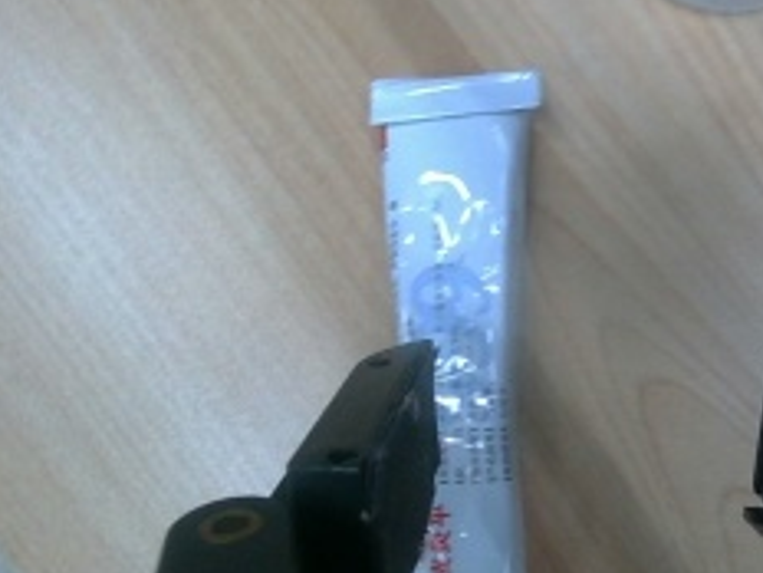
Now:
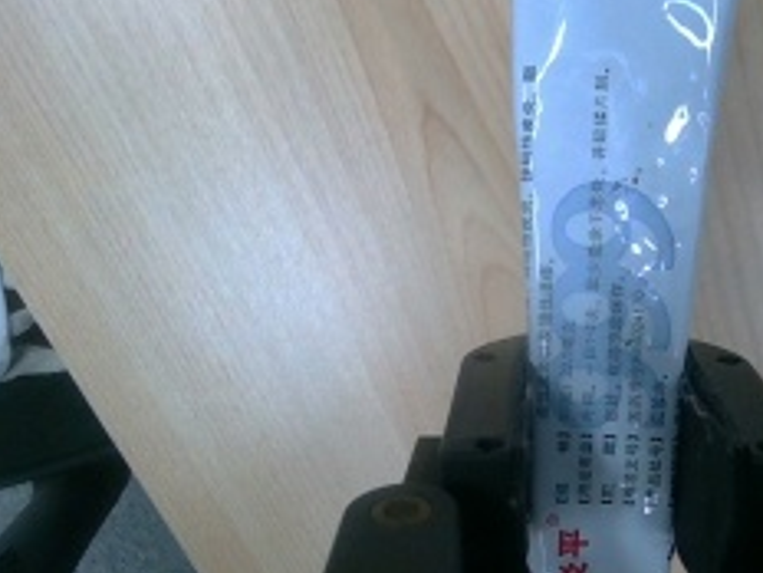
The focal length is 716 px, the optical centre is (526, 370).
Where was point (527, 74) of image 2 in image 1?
moved
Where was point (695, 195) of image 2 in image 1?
moved
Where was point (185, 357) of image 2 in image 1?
out of view
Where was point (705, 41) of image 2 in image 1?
moved
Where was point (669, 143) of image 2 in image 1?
moved
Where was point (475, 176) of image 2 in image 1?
[599, 269]
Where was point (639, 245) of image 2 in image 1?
moved
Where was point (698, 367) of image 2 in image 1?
on the gripper
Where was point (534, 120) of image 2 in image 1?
moved
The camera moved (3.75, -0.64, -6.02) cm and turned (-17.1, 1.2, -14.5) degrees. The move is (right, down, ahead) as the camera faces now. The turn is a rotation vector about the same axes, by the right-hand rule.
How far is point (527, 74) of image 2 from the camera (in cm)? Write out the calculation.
Same point in image 1: it moved, so can't triangulate
Depth by eye: about 8.0 cm
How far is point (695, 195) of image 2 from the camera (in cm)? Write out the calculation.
Same point in image 1: it moved, so can't triangulate
Depth by eye: about 8.2 cm
